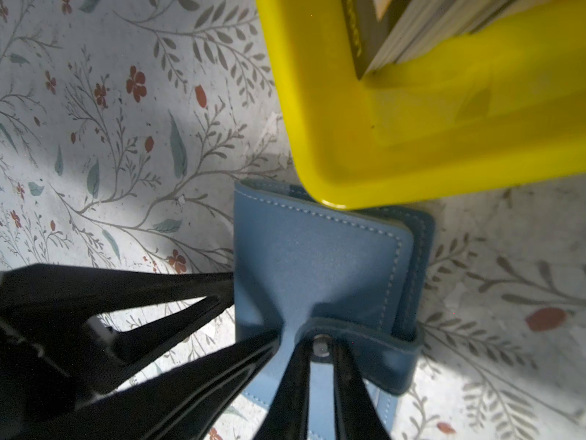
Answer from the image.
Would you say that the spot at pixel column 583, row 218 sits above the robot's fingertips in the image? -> yes
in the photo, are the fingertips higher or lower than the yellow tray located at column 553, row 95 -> lower
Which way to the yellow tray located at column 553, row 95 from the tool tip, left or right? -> right
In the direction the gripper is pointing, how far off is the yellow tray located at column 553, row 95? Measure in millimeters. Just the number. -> 9
